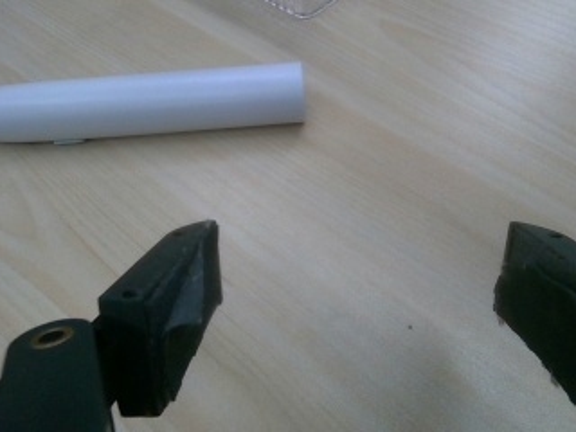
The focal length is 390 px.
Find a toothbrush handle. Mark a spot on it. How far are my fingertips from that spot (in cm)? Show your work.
Where the fingertips would meet: at (353, 246), depth ≈ 11.2 cm
Toothbrush handle: at (132, 101), depth ≈ 16.2 cm
Ahead = object depth - fingertip depth = 16.2 - 11.2 = 5.0 cm
Right of the fingertips ≈ -8.8 cm
Down from the fingertips ≈ -5.7 cm
Total distance = sqrt(ahead^2 + right^2 + down^2) = sqrt(5.0^2 + (-8.8)^2 + (-5.7)^2) = 11.6 cm
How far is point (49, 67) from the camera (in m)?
0.201
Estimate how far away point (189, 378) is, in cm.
13.0
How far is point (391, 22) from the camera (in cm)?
21.4
